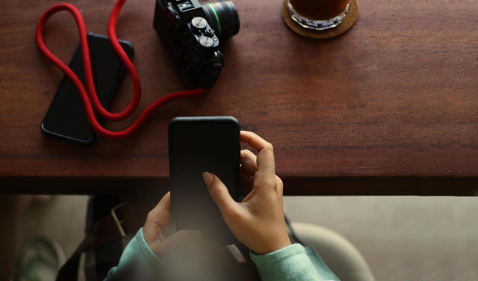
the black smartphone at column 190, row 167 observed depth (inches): 19.5
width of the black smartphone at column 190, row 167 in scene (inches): 2.8
